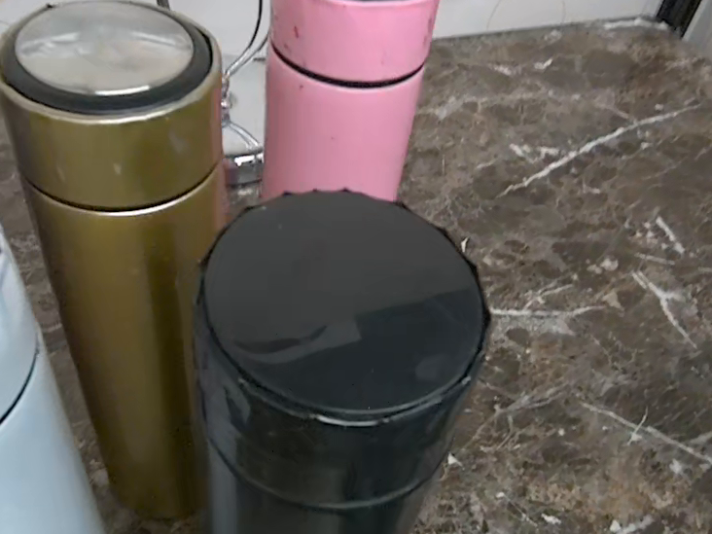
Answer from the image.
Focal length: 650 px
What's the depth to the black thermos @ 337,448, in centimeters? The camera is 12.0 cm from the black thermos @ 337,448.
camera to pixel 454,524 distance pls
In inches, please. Its depth is about 13.3 in.
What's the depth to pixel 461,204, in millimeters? It's 525 mm away.
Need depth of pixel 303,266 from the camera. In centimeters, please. Depth: 13.7 cm.
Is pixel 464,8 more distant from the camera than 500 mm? yes
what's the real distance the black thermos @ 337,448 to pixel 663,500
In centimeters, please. I get 31.9 cm.
